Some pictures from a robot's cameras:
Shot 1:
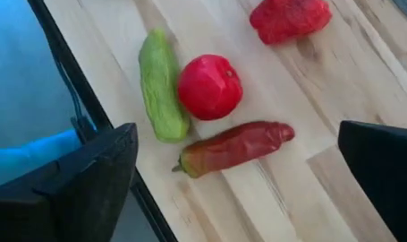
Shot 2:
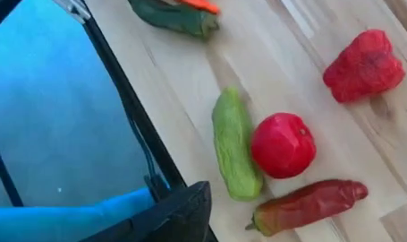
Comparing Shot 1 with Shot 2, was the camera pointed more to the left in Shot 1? No
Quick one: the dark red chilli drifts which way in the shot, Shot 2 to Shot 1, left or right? Left
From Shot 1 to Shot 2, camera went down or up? Up
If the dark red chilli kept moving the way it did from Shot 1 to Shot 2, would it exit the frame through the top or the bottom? The bottom
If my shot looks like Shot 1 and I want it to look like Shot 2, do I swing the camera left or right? Left
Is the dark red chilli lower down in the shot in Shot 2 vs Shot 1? Yes
